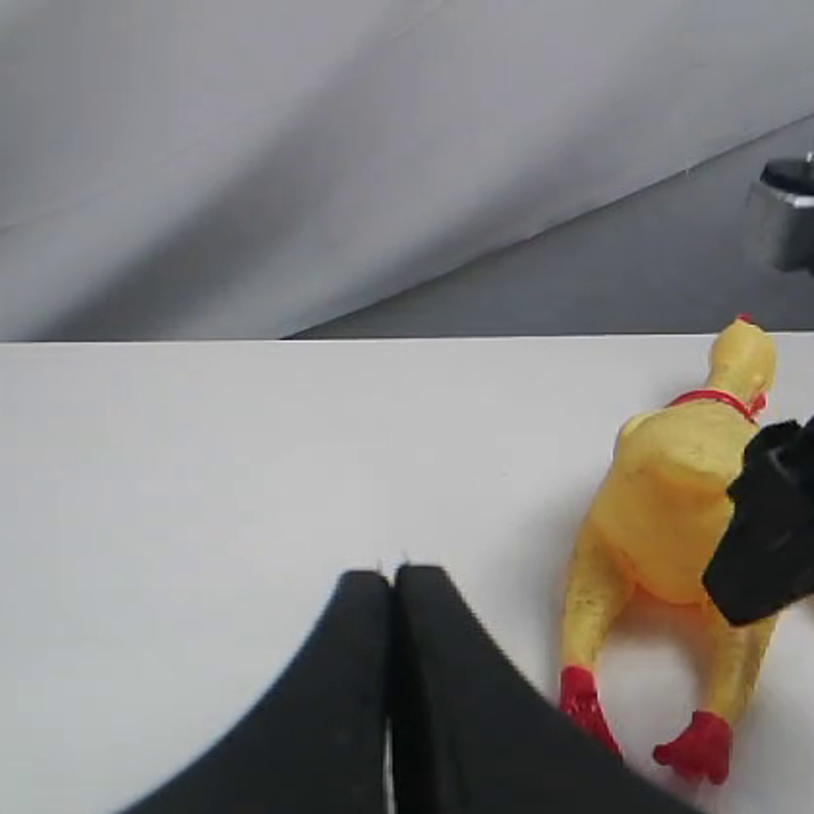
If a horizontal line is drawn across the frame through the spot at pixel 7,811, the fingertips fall above it.
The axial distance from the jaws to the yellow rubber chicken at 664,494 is 23 centimeters.
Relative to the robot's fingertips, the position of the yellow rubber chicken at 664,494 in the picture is higher.
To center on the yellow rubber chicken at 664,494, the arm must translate right.
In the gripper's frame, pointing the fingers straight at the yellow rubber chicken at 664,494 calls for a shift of 11 centimeters to the right and 8 centimeters down.
